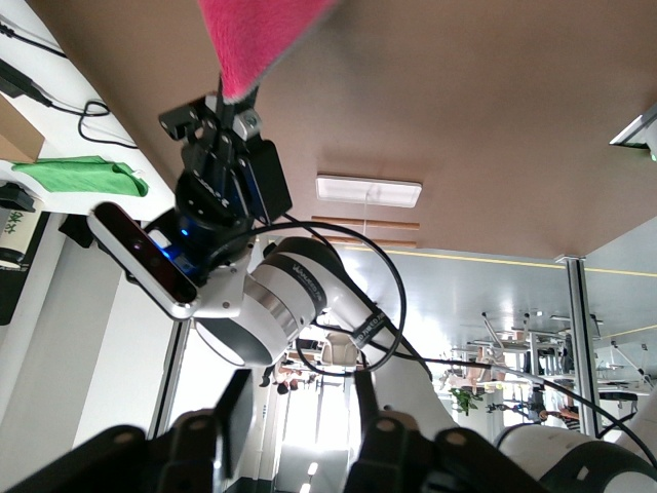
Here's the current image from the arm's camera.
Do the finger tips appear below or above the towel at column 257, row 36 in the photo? below
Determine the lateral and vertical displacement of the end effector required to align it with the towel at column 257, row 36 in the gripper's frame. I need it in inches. 1.9 in to the left / 8.4 in up
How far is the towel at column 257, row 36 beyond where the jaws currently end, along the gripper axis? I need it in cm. about 18.3 cm
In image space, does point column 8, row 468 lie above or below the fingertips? below
